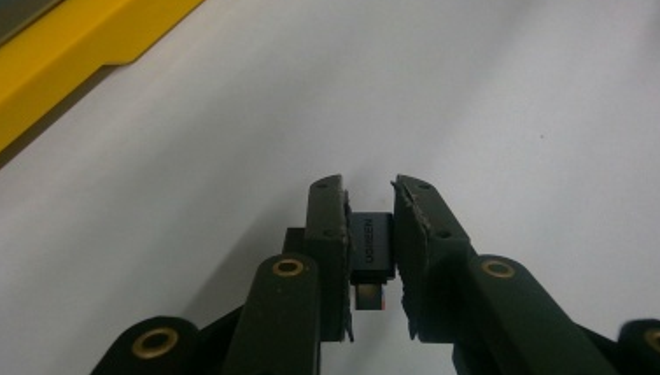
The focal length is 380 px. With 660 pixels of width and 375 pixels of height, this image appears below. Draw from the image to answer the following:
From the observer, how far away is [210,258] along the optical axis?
128 millimetres

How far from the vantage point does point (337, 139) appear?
0.487 feet

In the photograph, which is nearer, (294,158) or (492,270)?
(492,270)

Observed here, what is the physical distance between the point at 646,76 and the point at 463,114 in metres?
0.095

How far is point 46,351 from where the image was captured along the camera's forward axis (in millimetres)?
114

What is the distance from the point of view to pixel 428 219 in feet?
0.273

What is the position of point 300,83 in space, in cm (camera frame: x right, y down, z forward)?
(-1.2, -4.3, 15.7)

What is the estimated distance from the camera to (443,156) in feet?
0.489

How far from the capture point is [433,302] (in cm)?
7.8

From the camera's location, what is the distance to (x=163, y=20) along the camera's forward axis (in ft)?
0.499

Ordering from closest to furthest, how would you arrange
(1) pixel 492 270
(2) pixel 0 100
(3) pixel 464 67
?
(1) pixel 492 270
(2) pixel 0 100
(3) pixel 464 67

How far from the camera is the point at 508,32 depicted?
17.6cm

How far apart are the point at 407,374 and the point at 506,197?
0.075 m

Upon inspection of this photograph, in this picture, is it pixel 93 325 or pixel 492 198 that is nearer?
pixel 93 325

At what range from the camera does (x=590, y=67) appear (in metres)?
0.171

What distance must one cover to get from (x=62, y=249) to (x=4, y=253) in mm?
17

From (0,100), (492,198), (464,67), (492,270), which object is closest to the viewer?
(492,270)

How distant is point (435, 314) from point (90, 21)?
14.1cm

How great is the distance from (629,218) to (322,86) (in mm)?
131

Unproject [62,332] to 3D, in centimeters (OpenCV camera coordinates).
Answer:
(-8.1, 4.4, 11.6)

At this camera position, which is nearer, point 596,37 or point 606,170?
point 606,170

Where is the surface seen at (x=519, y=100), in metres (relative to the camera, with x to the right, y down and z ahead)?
(0.082, -0.037, 0.162)

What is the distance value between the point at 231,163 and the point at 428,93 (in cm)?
8.6
